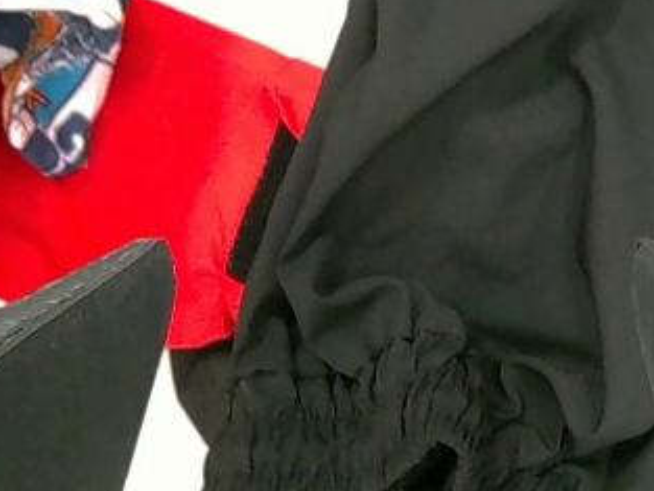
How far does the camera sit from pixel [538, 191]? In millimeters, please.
270 mm
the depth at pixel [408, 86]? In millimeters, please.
247 mm
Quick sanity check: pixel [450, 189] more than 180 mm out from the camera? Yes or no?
yes
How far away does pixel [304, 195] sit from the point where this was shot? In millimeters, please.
267 mm
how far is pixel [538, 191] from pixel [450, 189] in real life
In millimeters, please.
30 mm
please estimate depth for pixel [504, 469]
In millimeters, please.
256 mm
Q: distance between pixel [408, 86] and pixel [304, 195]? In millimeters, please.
50 mm
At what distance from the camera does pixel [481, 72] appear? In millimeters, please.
256 mm
